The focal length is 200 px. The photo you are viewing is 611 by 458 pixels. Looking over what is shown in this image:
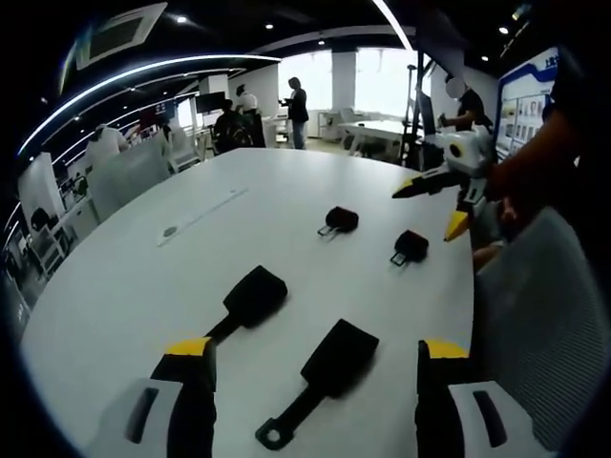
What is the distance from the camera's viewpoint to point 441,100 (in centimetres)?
266.6

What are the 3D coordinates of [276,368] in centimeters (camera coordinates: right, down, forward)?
(-4.2, 13.3, 18.4)

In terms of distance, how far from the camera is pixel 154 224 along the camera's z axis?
43.7 centimetres

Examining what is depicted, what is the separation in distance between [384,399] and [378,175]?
0.60 metres

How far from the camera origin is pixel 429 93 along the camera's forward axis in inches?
106.77

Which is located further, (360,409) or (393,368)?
(393,368)

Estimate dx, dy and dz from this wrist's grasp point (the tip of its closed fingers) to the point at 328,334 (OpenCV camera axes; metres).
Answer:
(0.010, 0.032, 0.074)

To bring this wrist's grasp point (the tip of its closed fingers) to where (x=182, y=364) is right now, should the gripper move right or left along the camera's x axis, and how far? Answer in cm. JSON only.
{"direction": "left", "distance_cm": 6.3}

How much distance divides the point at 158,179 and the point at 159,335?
0.92 meters

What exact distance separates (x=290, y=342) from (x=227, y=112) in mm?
3405

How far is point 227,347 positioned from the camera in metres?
0.20

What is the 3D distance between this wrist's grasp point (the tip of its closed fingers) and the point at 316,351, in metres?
0.08

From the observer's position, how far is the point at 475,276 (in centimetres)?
26.9

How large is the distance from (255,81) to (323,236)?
21.850 ft

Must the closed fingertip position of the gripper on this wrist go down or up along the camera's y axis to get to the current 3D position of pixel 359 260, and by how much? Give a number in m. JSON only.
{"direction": "up", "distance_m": 0.034}

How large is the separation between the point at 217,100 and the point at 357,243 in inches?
162.21

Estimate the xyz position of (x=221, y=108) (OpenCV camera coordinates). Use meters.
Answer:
(-1.746, -2.511, 2.804)

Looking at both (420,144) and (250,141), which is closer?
(420,144)

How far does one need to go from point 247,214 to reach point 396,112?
14.931 ft

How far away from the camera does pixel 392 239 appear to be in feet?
1.14

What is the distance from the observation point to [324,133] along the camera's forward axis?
451.9 centimetres

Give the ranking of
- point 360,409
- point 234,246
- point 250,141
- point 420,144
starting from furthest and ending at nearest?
point 250,141
point 420,144
point 234,246
point 360,409

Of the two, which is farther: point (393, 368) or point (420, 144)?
point (420, 144)

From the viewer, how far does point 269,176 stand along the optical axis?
24.55 inches

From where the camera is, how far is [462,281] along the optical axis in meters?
0.26

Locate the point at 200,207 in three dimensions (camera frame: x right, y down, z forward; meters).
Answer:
(-0.318, -0.101, 0.484)

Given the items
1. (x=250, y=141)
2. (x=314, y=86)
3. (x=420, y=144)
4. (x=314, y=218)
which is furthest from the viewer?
(x=314, y=86)
